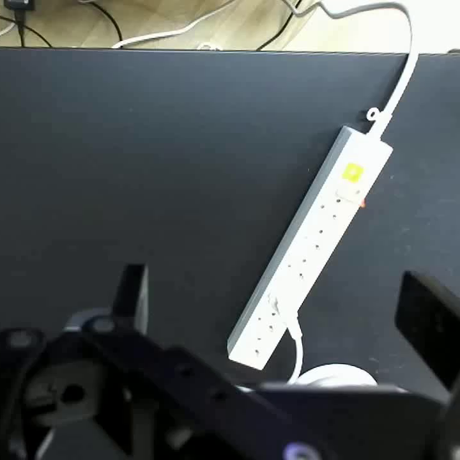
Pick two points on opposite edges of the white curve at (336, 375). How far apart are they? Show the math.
Physical size ≈ 10.2 cm
Edges: (299, 375), (371, 375)
Size in the image = 371 - 299 = 72 px
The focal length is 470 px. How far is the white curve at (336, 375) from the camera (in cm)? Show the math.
Depth = focal length · physical size / size in the image = 470 · 10.2 / 72 = 66.6 cm
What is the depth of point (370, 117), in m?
0.51
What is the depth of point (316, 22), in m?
1.24
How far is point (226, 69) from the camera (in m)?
0.51
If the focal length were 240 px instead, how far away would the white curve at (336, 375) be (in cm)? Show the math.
Depth = focal length · physical size / size in the image = 240 · 10.2 / 72 = 34.0 cm
